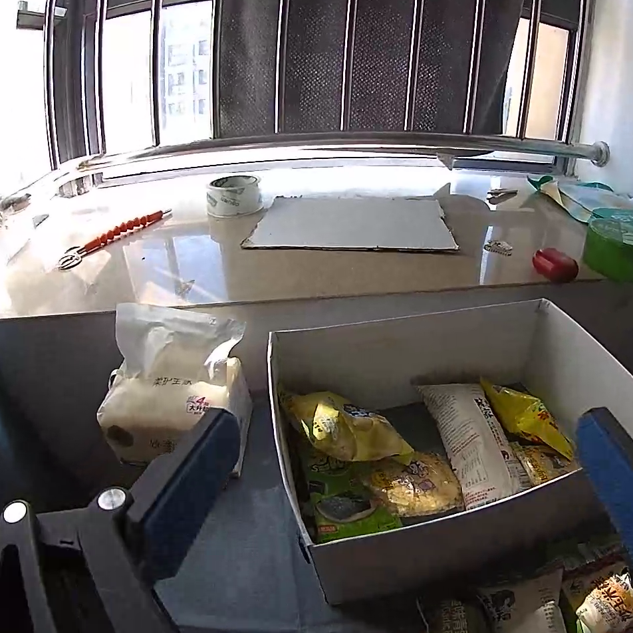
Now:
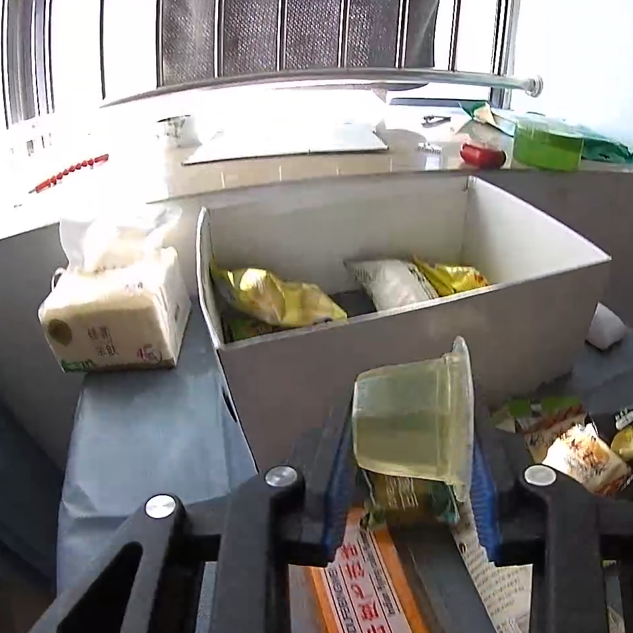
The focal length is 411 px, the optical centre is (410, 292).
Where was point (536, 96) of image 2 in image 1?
[602, 166]
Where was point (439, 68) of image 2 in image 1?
[506, 134]
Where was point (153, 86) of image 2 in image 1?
[209, 136]
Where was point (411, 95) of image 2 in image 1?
[476, 158]
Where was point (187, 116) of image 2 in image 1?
[247, 179]
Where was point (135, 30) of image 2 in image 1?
[191, 75]
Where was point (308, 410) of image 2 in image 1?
[383, 573]
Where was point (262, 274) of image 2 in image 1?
[334, 414]
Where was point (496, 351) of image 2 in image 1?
[555, 514]
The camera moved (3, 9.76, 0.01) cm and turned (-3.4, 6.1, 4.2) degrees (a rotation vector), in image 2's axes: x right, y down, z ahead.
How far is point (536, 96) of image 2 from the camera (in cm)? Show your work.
Same point in image 1: (602, 166)
Lens distortion: too large to triangulate
Estimated depth ≈ 89.7 cm
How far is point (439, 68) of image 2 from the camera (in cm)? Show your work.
Same point in image 1: (506, 134)
Lens distortion: too large to triangulate
Estimated depth ≈ 81.1 cm
